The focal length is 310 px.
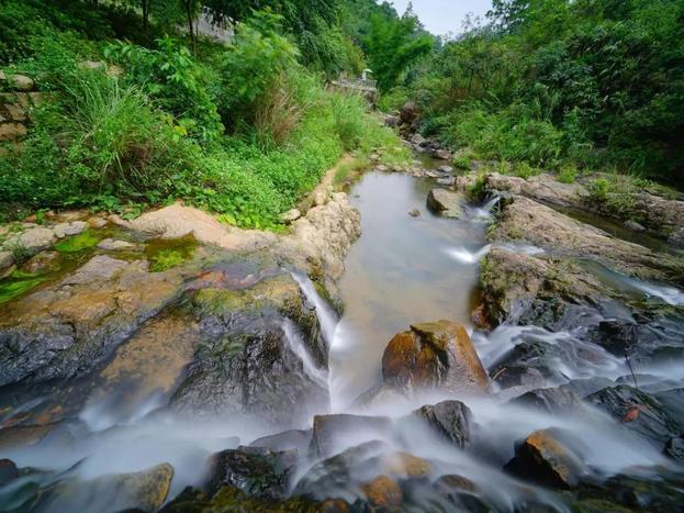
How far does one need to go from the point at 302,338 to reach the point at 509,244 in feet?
14.2

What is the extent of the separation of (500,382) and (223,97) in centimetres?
548

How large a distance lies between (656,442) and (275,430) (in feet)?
8.33

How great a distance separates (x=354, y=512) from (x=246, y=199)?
11.6 feet

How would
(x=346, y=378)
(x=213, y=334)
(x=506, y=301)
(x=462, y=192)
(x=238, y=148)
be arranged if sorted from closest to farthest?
(x=213, y=334) → (x=346, y=378) → (x=506, y=301) → (x=238, y=148) → (x=462, y=192)

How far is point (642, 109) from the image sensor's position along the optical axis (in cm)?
969

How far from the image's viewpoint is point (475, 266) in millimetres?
5009

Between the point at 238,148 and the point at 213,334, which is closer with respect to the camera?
the point at 213,334

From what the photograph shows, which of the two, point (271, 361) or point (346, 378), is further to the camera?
point (346, 378)

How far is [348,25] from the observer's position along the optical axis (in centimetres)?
3173

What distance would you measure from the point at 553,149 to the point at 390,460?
11.6 metres

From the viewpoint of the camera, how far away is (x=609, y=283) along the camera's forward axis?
4.01 meters

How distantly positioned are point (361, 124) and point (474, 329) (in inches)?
333

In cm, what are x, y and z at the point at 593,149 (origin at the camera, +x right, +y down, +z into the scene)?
(806, -343, 1013)

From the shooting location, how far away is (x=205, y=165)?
12.8 feet

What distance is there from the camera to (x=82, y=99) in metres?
3.38

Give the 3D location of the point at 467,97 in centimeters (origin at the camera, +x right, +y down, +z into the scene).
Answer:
(660, -847, 1649)

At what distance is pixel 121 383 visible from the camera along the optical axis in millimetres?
1963

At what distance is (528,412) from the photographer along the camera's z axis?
2327 millimetres

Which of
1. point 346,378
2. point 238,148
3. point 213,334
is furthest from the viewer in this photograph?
point 238,148

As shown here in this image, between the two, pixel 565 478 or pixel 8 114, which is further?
pixel 8 114

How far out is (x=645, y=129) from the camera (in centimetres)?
950

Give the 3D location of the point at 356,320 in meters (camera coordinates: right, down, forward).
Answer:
(0.16, 0.75, 3.62)
